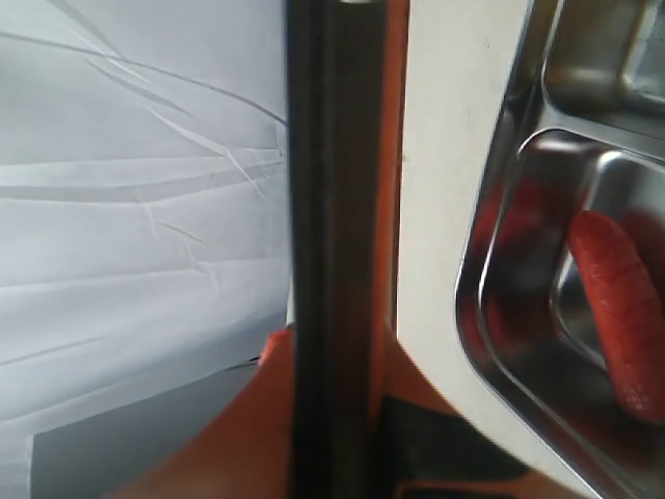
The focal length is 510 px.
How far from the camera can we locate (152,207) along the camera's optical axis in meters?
0.65

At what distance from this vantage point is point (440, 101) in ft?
1.24

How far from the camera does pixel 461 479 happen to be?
6.2 cm

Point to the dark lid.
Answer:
[333, 207]

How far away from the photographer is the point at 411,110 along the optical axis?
0.41 metres

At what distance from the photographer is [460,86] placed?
0.36 m

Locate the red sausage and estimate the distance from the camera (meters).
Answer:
(621, 312), 0.232 meters

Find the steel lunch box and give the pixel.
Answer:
(487,301)

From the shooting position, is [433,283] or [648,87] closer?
[648,87]

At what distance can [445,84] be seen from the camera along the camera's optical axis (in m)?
0.37

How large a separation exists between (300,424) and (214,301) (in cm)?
68.6

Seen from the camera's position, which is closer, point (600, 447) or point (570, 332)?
point (600, 447)

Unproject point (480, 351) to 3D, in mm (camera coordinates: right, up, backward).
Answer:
(79, -66, -270)

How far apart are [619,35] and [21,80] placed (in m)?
0.56

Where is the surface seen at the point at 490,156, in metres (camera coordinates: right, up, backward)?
(0.078, 0.034, -0.249)

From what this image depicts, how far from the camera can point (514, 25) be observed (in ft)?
1.02

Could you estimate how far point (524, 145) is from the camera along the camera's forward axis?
9.71 inches

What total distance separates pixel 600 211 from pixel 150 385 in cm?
66.7

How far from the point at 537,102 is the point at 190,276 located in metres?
0.56

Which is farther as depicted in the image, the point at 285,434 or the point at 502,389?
the point at 502,389
